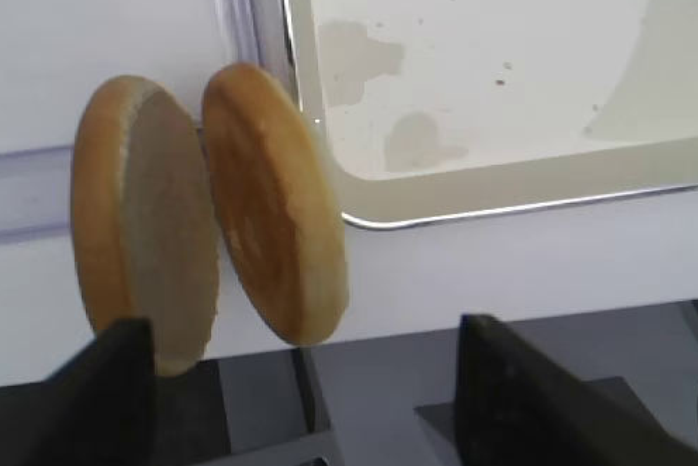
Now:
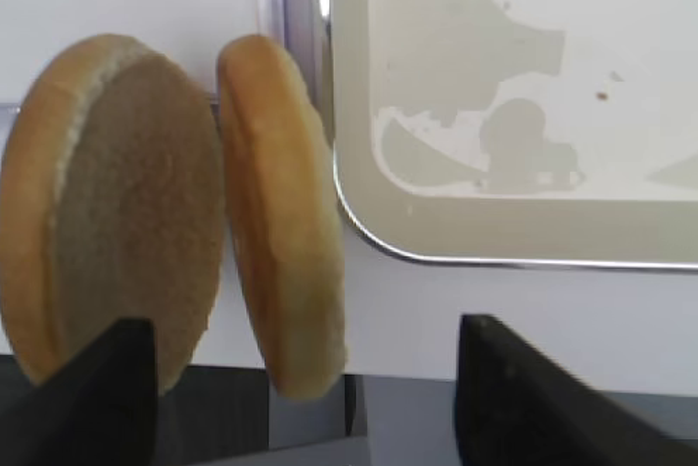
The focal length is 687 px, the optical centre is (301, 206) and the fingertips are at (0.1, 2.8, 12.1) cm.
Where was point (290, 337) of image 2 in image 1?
[309, 281]
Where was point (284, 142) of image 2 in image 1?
[287, 134]
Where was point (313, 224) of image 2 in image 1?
[319, 192]
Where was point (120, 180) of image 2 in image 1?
[151, 189]
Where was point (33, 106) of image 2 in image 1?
[87, 133]
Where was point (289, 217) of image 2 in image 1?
[300, 187]
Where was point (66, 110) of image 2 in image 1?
[116, 133]
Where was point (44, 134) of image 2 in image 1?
[103, 152]
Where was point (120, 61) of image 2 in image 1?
[142, 93]
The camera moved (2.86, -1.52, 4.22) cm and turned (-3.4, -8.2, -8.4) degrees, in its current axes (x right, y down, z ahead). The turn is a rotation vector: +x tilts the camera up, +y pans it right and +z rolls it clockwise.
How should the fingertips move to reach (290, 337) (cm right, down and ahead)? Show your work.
In image 1: (309, 281)
Lens distortion: small
Corrected for the turn = (309, 281) rotated by (3.4, 8.2, 8.4) degrees = (399, 248)
Disparity in x = 399 - 290 = 109 px
Pixels from centre = 399 - 301 = 98 px
Depth = (focal length * move right - pixels from centre * move ahead) / disparity = (687 * 2.86 - 98 * 4.22) / 109 = (1964.82 - 413.56) / 109 = 1551.26 / 109 = 14.2 cm
Right of the camera = (x - centre x) * depth / focal length = (290 - 301) * 14.2 / 687 = -0.2 cm
Down from the camera = (y - centre y) * depth / focal length = (337 - 206) * 14.2 / 687 = 2.7 cm
Offset = (right, down, depth) - fingertips = (-0.2, 2.7, 14.2) - (0.1, 2.8, 12.1) = (-0.3, -0.1, 2.1) cm
Between the fingers? no
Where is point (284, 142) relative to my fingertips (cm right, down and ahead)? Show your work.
In image 1: (287, 134)
Lens distortion: small
Corrected for the turn = (287, 134) rotated by (3.4, 8.2, 8.4) degrees = (400, 98)
Disparity in x = 400 - 284 = 116 px
Pixels from centre = 400 - 301 = 99 px
Depth = (focal length * move right - pixels from centre * move ahead) / disparity = (687 * 2.86 - 99 * 4.22) / 116 = (1964.82 - 417.78) / 116 = 1547.04 / 116 = 13.3 cm
Right of the camera = (x - centre x) * depth / focal length = (284 - 301) * 13.3 / 687 = -0.3 cm
Down from the camera = (y - centre y) * depth / focal length = (142 - 206) * 13.3 / 687 = -1.2 cm
Offset = (right, down, depth) - fingertips = (-0.3, -1.2, 13.3) - (0.1, 2.8, 12.1) = (-0.4, -4.0, 1.2) cm
Between the fingers? no
